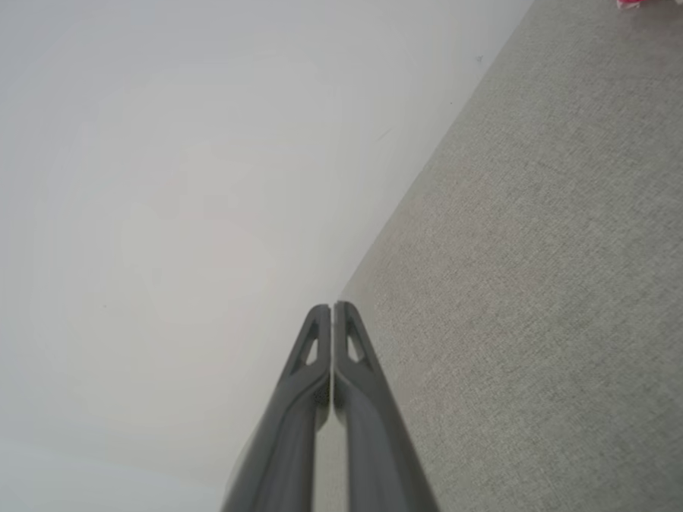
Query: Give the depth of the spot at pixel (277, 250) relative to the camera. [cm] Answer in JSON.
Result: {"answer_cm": 63.7}
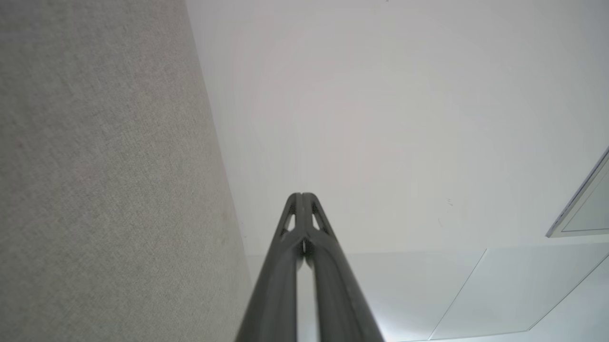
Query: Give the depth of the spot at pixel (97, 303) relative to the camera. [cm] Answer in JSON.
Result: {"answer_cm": 15.9}
